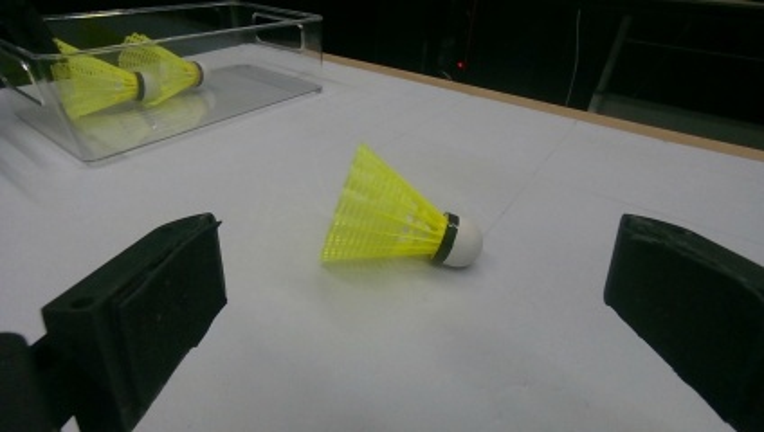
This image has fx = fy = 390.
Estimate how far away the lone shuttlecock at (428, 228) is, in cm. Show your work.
True size ≈ 7.7 cm
Edge pixels: (339, 201), (482, 245)
Size in pixels = √((482 - 339)² + (245 - 201)²) = 150 px
Distance = focal length · true size / size in pixels = 390 · 7.7 / 150 = 20.0 cm
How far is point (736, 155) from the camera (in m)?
0.356
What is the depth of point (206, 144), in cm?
31.6
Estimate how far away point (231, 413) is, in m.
0.142
